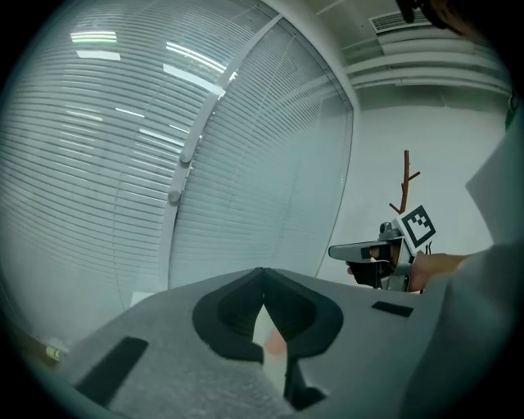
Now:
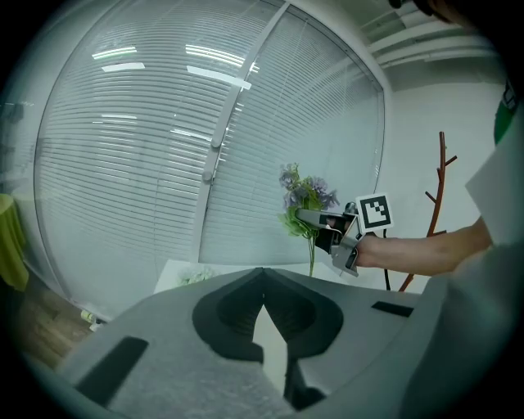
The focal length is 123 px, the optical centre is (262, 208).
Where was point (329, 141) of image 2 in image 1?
[300, 155]
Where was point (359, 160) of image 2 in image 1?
[325, 173]
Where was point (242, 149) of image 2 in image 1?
[215, 160]
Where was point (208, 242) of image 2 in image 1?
[177, 262]
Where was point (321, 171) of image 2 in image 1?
[291, 184]
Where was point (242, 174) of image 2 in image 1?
[214, 187]
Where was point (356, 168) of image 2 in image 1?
[322, 180]
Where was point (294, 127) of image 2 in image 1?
[268, 140]
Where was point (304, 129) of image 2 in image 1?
[277, 143]
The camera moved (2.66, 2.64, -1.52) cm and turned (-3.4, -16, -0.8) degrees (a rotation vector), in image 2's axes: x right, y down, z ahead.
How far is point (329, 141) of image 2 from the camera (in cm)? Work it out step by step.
Match in image 1: (300, 155)
Lens distortion: too large to triangulate
Depth: about 52.4 cm
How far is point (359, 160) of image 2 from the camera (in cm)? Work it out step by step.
Match in image 1: (325, 173)
Lens distortion: too large to triangulate
Depth: about 64.0 cm
